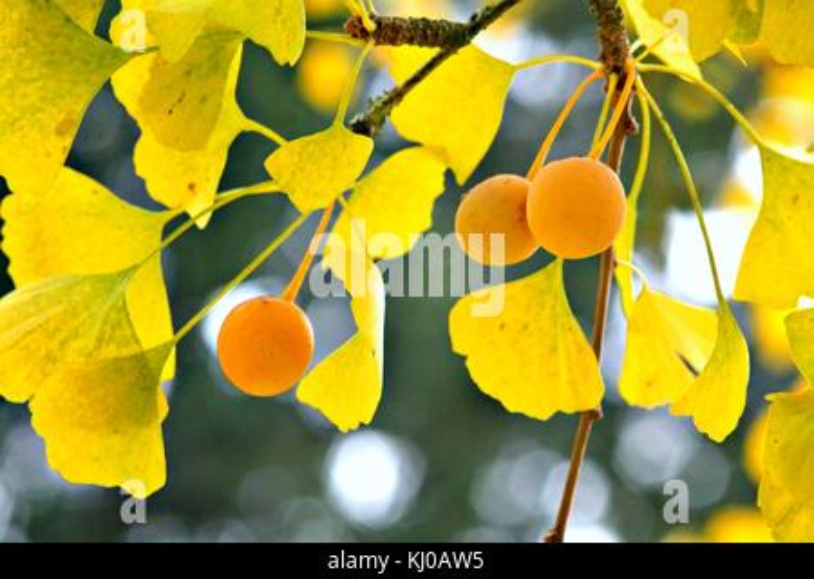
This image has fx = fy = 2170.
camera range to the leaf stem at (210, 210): 574 mm.
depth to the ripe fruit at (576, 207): 516 mm.
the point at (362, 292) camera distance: 550 mm.
